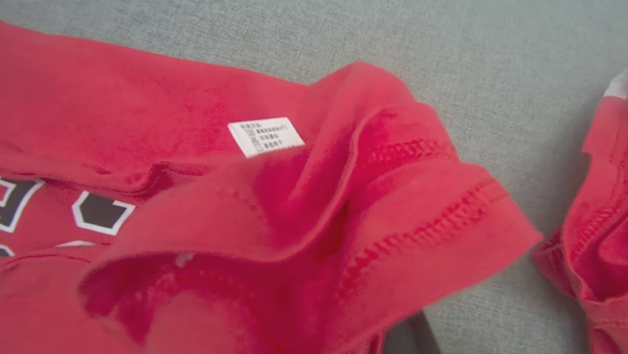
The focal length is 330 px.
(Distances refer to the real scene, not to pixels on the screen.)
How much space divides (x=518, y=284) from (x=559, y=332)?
0.026m

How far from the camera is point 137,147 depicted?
0.480 feet

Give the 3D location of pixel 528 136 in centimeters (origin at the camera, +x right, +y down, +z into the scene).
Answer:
(10.9, -2.1, 15.6)

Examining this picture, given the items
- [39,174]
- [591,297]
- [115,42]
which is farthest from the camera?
[115,42]

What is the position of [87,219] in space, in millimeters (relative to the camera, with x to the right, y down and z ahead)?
(-90, 17, 140)

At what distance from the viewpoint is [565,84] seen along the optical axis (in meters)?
0.166

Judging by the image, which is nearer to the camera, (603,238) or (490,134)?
(603,238)

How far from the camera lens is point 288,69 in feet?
0.543

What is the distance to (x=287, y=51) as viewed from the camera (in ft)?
0.554

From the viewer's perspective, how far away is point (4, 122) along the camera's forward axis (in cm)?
14.9

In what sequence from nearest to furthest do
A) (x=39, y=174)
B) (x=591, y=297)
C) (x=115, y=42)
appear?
(x=591, y=297)
(x=39, y=174)
(x=115, y=42)

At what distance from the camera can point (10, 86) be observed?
152mm

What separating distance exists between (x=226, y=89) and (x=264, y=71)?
24 millimetres

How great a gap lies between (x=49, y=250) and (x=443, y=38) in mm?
206

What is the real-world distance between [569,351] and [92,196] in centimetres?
21.0

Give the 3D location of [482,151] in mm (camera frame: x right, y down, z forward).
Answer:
(82, -12, 153)

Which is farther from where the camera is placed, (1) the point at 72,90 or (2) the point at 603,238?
(1) the point at 72,90

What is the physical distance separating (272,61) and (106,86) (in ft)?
0.242

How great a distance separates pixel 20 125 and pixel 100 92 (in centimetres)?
3.5

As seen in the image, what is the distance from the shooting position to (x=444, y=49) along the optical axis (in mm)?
171

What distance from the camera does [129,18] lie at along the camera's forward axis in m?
0.176

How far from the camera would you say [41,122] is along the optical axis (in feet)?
0.491
